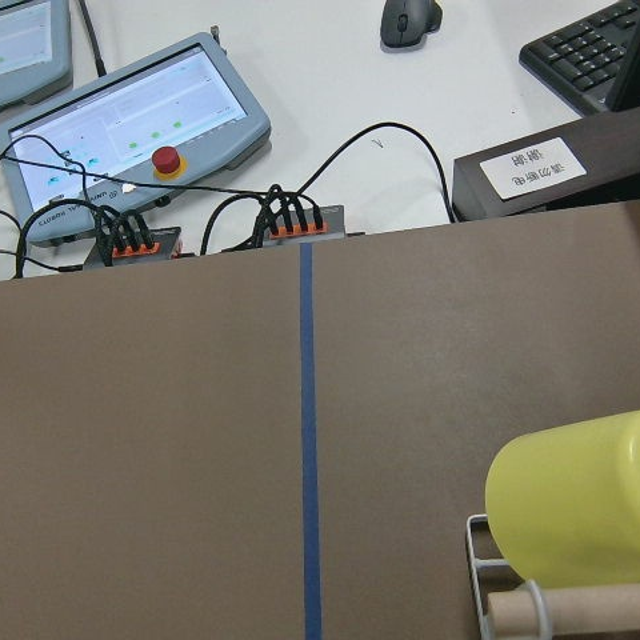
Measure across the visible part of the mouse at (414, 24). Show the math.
True size ≈ 7.5 cm
Endpoints: (382, 24), (439, 24)
Size in the image = 439 - 382 = 57 px
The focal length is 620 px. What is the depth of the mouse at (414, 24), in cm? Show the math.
Distance = focal length × true size / size in the image = 620 × 7.5 / 57 = 81.6 cm
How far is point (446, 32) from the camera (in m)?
0.773
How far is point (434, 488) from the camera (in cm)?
39.1
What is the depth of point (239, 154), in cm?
68.5
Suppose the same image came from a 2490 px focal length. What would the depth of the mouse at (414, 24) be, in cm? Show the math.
Distance = focal length × true size / size in the image = 2490 × 7.5 / 57 = 327.6 cm
